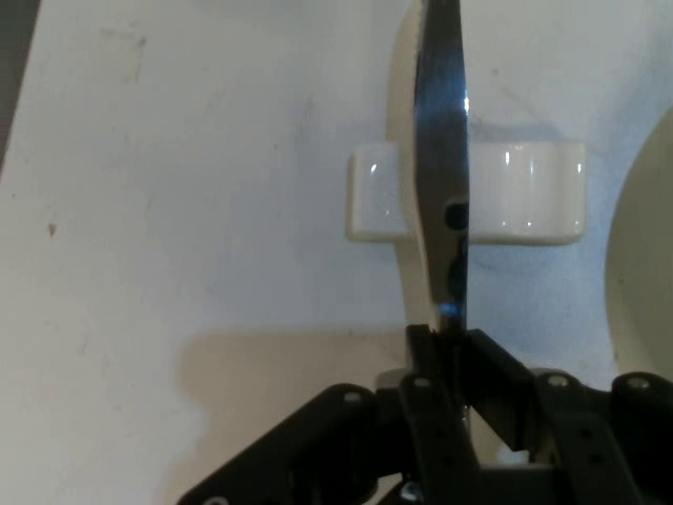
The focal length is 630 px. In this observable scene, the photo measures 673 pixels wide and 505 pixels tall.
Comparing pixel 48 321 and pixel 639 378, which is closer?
pixel 639 378

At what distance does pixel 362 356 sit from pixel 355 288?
23 mm

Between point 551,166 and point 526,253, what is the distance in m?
0.03

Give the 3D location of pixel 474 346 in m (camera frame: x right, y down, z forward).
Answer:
(0.035, 0.024, 0.164)

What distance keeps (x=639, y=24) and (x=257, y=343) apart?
0.17m

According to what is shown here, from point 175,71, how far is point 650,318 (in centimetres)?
18.7

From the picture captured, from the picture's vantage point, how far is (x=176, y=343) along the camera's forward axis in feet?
0.75

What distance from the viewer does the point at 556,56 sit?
0.22 meters

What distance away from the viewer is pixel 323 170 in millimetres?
227

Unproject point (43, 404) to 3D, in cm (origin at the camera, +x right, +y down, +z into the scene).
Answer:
(-10.7, 5.6, 23.4)

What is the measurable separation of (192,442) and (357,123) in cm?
12.7

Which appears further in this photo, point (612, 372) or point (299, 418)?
point (612, 372)

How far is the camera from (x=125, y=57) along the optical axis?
241 mm

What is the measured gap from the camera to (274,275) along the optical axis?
0.23 meters

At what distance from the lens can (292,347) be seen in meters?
0.22

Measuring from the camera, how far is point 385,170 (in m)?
0.21

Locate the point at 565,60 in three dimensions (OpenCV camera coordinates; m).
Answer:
(0.077, -0.065, 0.218)

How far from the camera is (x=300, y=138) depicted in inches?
9.02

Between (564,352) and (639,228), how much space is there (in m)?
0.05

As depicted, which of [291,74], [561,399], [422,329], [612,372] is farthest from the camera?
[291,74]

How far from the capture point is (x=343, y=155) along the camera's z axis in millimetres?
226

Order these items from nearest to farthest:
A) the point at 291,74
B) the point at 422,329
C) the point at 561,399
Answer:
the point at 561,399
the point at 422,329
the point at 291,74

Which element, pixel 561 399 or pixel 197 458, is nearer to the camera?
pixel 561 399
